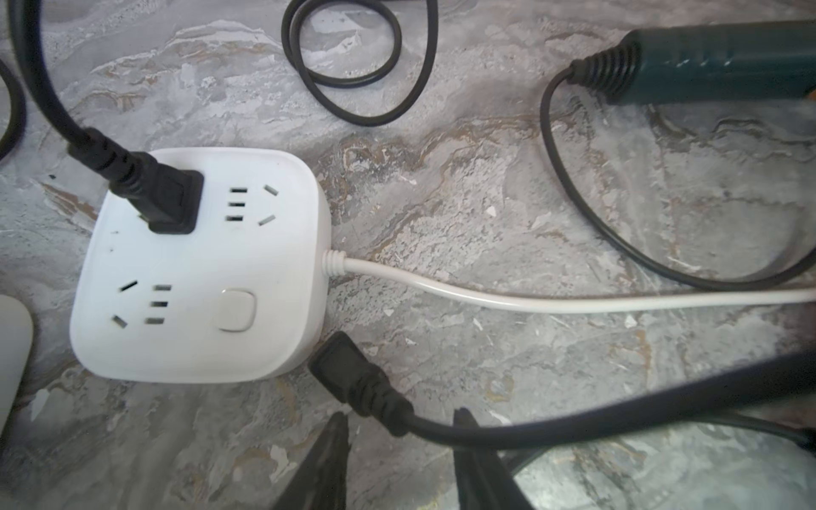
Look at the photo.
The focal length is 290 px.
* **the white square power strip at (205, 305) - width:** 9.8 centimeters
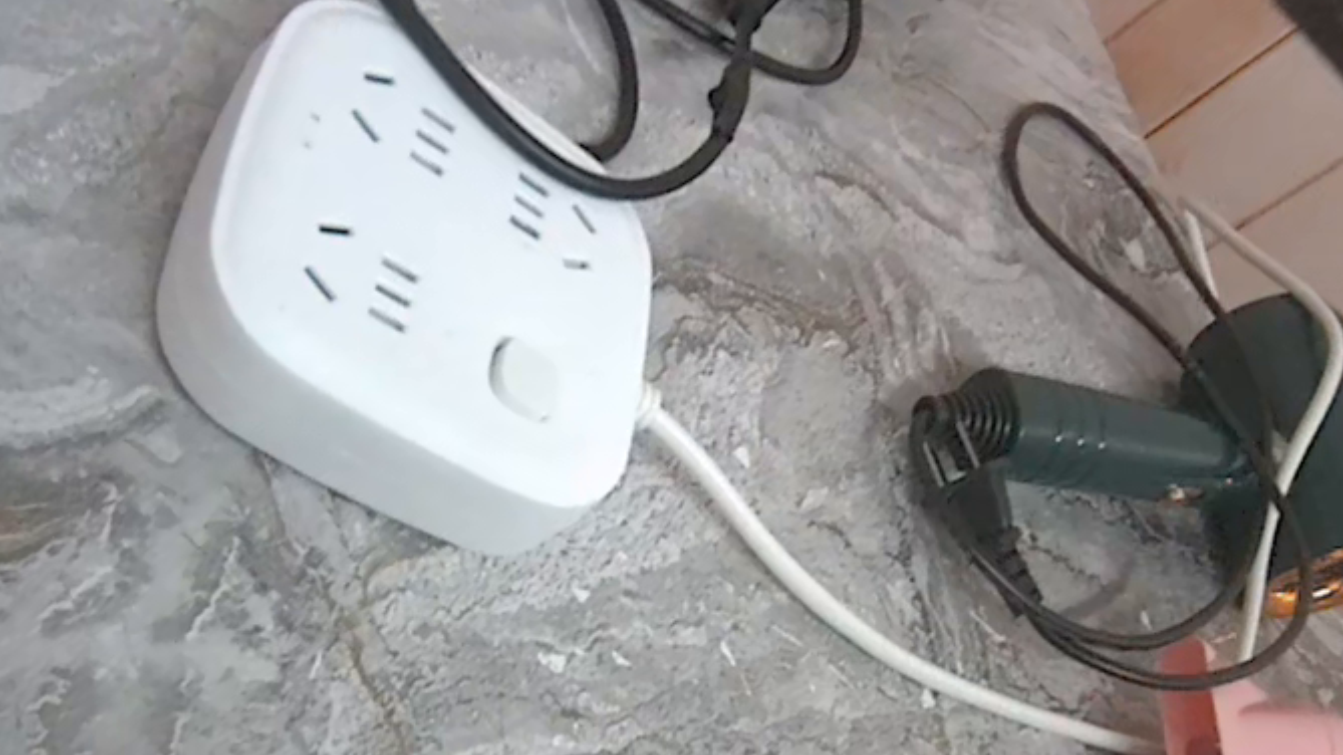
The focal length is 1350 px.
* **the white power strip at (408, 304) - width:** 9.7 centimeters
